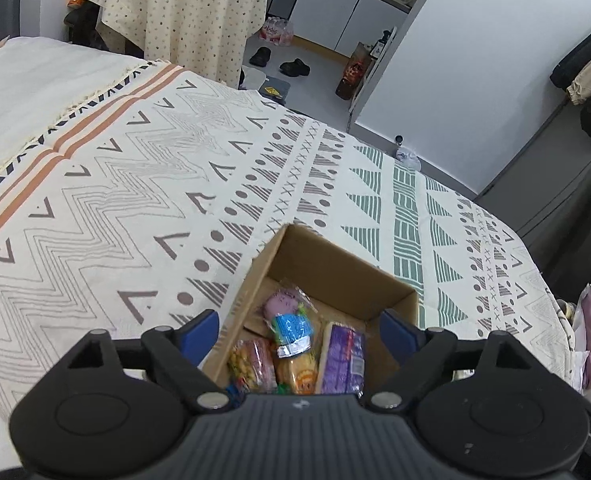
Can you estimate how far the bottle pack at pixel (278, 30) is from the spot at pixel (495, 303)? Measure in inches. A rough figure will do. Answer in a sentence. The distance from the spot at pixel (495, 303) to the bottle pack at pixel (278, 30) is 95 inches.
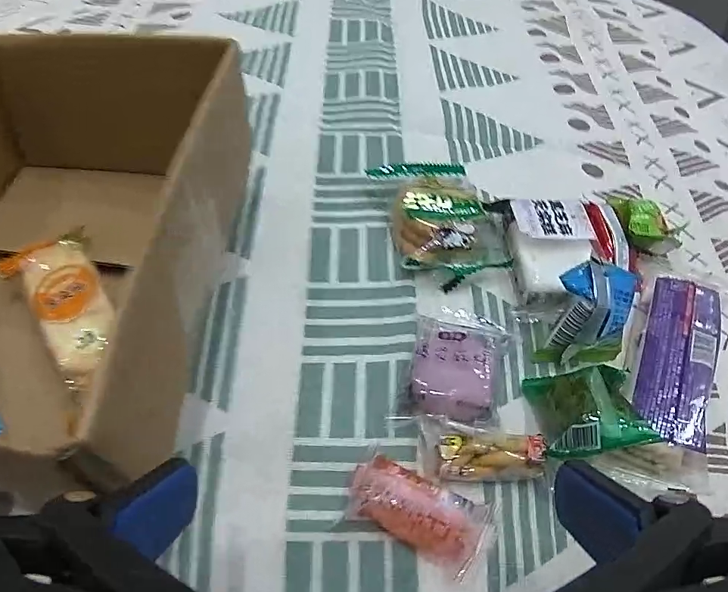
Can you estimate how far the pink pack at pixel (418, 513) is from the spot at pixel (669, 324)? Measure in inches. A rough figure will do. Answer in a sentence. The distance from the spot at pixel (669, 324) to the pink pack at pixel (418, 513) is 6 inches.
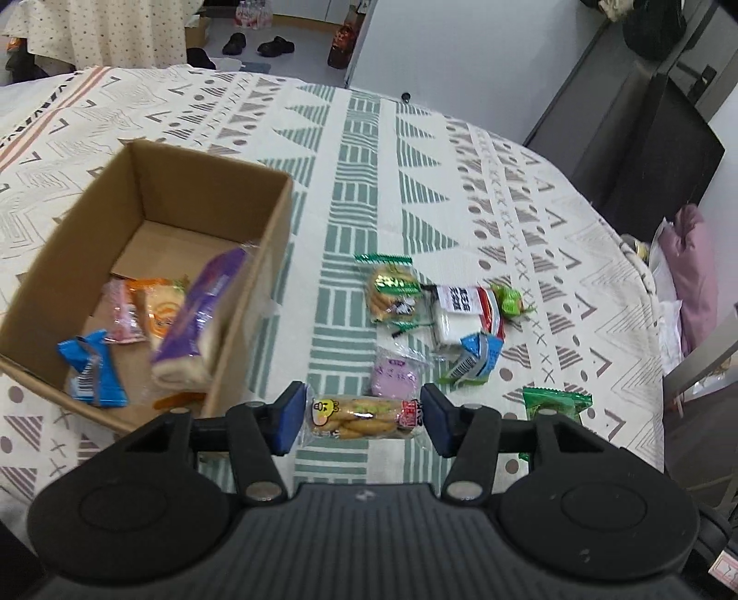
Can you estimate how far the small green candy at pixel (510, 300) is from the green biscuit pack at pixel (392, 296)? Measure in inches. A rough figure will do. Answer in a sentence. The distance from the green biscuit pack at pixel (392, 296) to the small green candy at pixel (510, 300) is 5 inches.
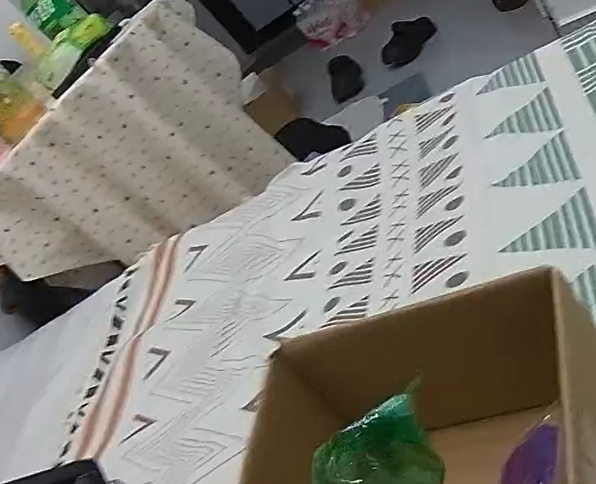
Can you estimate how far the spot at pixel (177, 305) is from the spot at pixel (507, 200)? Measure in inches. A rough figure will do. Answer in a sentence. The distance from the spot at pixel (507, 200) to the spot at pixel (177, 305) is 17 inches.
